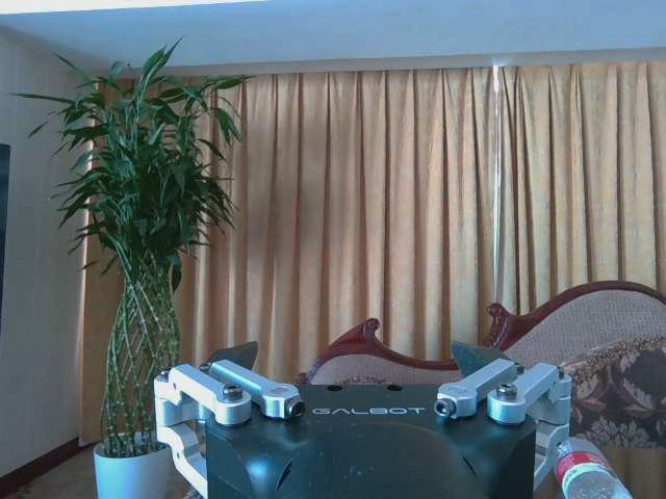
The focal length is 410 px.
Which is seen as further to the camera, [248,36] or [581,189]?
[581,189]

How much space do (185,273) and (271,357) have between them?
0.735 m

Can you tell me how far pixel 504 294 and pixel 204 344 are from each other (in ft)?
5.868

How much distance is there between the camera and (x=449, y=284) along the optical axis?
7.854ft

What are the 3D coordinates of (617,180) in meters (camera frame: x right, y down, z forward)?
(1.647, -0.435, 2.364)

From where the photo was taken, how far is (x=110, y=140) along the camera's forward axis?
1.784 meters

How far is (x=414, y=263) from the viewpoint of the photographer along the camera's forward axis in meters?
2.402

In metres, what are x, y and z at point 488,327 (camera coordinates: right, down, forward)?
(0.872, 0.414, 2.312)

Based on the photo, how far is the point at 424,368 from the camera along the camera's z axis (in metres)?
1.810

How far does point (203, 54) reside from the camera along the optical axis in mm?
2238

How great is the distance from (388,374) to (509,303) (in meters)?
0.988

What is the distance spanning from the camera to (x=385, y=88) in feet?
8.179

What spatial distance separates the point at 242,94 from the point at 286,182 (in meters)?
0.632

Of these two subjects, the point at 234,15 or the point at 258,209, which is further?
the point at 258,209

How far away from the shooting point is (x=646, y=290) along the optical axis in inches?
70.42

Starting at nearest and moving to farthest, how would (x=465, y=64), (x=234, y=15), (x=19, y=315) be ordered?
(x=234, y=15) < (x=19, y=315) < (x=465, y=64)

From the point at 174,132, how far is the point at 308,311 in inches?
49.01

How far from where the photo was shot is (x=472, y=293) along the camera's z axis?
7.673 ft

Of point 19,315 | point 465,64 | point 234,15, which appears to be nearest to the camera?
point 234,15

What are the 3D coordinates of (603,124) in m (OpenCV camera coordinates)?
(1.581, -0.771, 2.392)

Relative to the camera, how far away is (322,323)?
2460 millimetres

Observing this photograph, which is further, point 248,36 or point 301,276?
point 301,276

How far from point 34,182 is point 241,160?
112.0 cm
